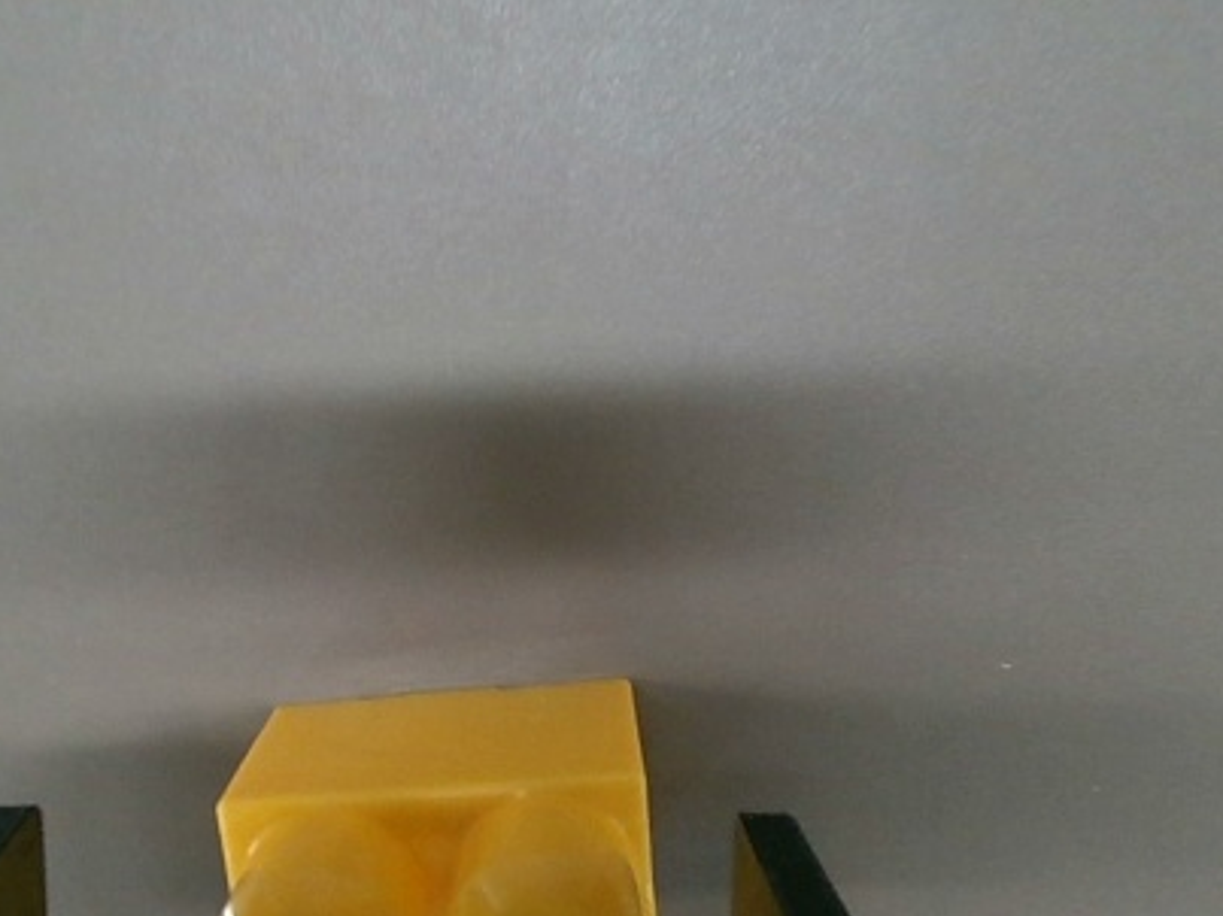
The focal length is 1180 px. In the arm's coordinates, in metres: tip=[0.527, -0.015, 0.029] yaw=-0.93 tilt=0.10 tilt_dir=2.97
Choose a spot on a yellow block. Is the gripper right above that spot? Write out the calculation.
Yellow block: at (438, 853)
Going straight down, the gripper lands at: (400, 815)
Offset right in the image ≈ 0.006 m
Offset up in the image ≈ -0.006 m
Image right, in the arm's axes = (cos(yaw), sin(yaw)) = (cos(-0.93), sin(-0.93)) = (0.598, -0.802)
Image up, in the arm's axes = (-sin(yaw), cos(yaw)) = (0.802, 0.598)
Move = offset right × image right + offset up × image up = 0.006 × (0.598, -0.802) + (-0.006) × (0.802, 0.598) = (-0.001, -0.008) m
Goal = tip + move = (0.527, -0.015) + (-0.001, -0.008) = (0.526, -0.023) m
Length of the move = √((-0.001)² + (-0.008)²) = 0.008 m
Lined up (within 0.02 m)? 0.008 < 0.02, so yes
